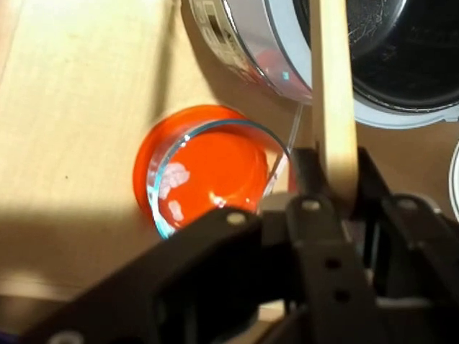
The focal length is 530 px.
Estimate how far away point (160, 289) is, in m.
0.096
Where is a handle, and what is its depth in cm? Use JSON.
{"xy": [332, 22], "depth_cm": 16.8}
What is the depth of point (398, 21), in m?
0.557
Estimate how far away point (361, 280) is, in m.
0.093
